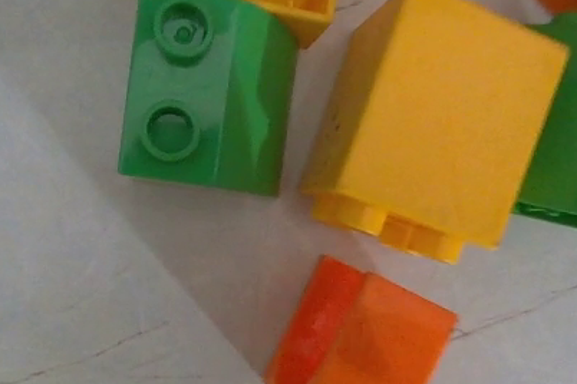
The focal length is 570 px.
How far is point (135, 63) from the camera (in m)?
0.089
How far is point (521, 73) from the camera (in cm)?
9.7
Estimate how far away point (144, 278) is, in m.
0.120
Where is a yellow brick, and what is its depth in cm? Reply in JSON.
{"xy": [442, 95], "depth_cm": 9.5}
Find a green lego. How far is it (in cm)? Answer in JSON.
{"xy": [213, 56], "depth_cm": 9.1}
